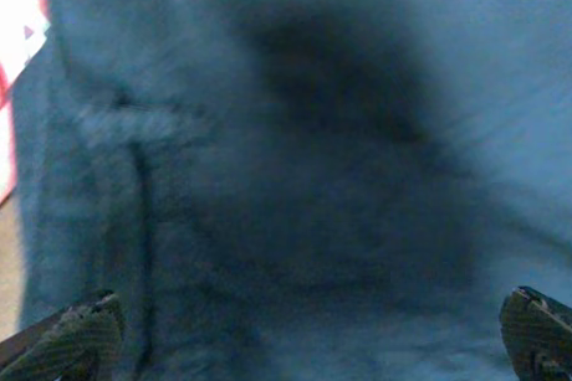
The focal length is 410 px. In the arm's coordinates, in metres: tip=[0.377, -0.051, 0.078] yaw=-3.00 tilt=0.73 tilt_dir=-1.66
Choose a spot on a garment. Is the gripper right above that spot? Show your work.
Garment: pixel (353, 135)
Where the gripper would land: (272, 293)
Error right in the image ~ 0.038 m
Error up in the image ~ 0.074 m
Image right, in the arm's axes = (cos(yaw), sin(yaw)) = (cos(-3.00), sin(-3.00)) = (-0.990, -0.141)
Image up, in the arm's axes = (-sin(yaw), cos(yaw)) = (0.141, -0.990)
Move = error right * image right + error up * image up = 0.038 * (-0.990, -0.141) + 0.074 * (0.141, -0.990) = (-0.027, -0.079) m
Target = tip + move = (0.377, -0.051) + (-0.027, -0.079) = (0.350, -0.130) m
Length of the move = sqrt((-0.027)**2 + (-0.079)**2) = 0.083 m
Lined up (within 0.02 m)? 0.083 >= 0.02, so no
